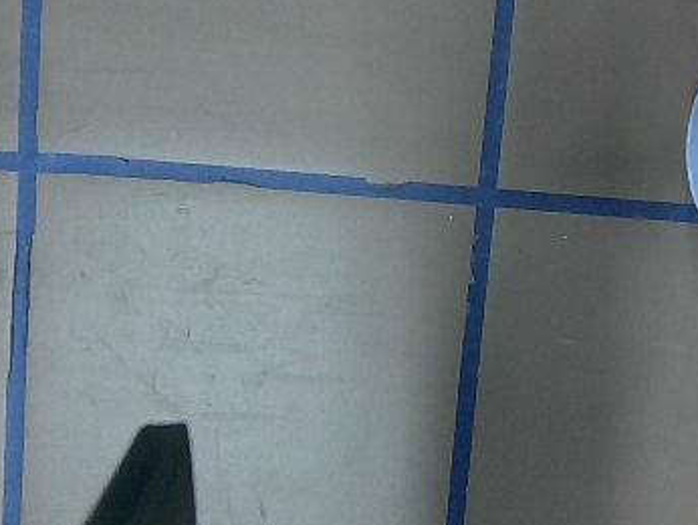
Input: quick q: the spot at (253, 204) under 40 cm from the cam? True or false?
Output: False
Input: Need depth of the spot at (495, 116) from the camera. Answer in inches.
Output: ~18.9 in
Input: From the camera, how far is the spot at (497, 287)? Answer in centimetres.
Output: ~49.6 cm
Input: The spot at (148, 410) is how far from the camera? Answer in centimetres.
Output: ~51.8 cm
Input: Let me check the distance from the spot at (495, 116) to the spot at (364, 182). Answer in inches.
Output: ~3.0 in
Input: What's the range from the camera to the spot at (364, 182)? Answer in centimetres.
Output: ~49.0 cm
